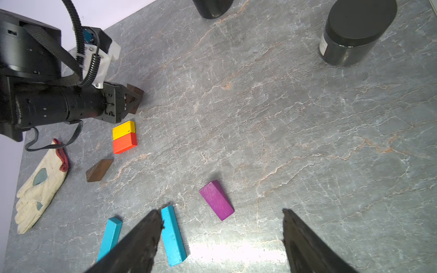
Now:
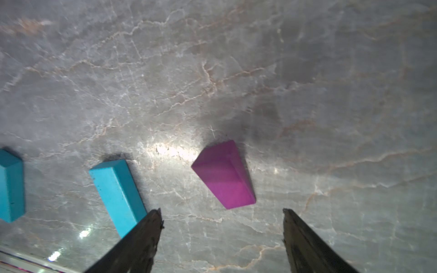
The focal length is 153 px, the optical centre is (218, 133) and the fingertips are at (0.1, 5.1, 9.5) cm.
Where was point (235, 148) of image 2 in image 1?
[216, 182]
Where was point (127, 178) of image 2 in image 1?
[173, 216]
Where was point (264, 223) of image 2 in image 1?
[243, 226]
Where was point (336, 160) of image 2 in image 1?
[259, 177]
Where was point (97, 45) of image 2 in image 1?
[165, 156]
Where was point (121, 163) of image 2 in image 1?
[170, 207]
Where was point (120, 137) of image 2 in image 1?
[171, 192]
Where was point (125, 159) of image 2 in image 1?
[172, 204]
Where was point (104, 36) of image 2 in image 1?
[168, 153]
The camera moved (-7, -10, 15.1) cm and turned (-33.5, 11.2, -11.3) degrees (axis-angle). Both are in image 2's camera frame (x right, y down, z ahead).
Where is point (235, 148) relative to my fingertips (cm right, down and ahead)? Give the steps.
Match in image 1: (216, 182)
Lens distortion: small, but non-square pixels can throw off triangulation
Depth by eye ≈ 11.7 cm
Right of the camera = (x − centre x) × depth / focal length = (235 − 218) × 11.7 / 153 = 1.3 cm
Down from the camera = (y − centre y) × depth / focal length = (148 − 133) × 11.7 / 153 = 1.1 cm
Offset = (right, down, depth) − fingertips = (1.3, 1.1, 11.7) − (0.1, 5.1, 9.5) = (1.2, -4.0, 2.2) cm
Between the fingers? no
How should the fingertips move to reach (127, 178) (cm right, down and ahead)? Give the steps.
Match in image 1: (173, 216)
Lens distortion: small, but non-square pixels can throw off triangulation
Depth by eye ≈ 14.5 cm
Right of the camera ≈ -8.7 cm
Down from the camera ≈ 4.0 cm
Offset = (right, down, depth) − fingertips = (-8.7, 4.0, 14.5) − (0.1, 5.1, 9.5) = (-8.8, -1.1, 5.0) cm
Between the fingers? no
